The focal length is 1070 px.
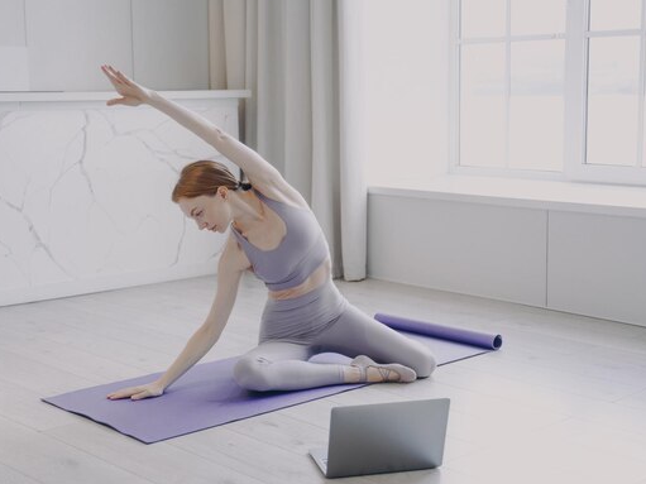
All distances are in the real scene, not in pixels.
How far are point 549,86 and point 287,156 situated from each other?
1253 millimetres

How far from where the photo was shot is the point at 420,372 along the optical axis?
3.29m

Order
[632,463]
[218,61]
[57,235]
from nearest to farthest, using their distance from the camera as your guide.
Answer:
[632,463]
[57,235]
[218,61]

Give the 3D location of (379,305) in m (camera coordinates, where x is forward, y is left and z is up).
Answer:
(4.40, -0.23, -0.26)

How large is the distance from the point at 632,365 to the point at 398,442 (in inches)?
49.1

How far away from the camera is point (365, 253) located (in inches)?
195

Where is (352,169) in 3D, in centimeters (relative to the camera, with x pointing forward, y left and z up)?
(485, -13, 33)

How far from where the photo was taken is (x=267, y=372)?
3090 millimetres

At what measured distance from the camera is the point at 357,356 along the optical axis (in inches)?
130

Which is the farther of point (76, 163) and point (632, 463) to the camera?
point (76, 163)

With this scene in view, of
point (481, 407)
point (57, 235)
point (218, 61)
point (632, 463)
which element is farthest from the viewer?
point (218, 61)

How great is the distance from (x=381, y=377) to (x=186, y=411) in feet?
1.99

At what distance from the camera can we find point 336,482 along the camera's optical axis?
2.46 m

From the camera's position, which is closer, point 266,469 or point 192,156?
point 266,469

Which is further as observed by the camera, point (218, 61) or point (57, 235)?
point (218, 61)

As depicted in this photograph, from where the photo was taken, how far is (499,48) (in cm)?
510

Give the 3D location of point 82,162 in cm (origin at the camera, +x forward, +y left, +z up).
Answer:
(465, 104, 34)

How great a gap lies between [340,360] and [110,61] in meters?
2.39

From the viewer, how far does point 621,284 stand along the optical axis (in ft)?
13.1

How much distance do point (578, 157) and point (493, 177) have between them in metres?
0.49

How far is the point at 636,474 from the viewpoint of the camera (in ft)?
8.06

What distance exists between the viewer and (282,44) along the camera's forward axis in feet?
16.7

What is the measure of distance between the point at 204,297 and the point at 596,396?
80.0 inches
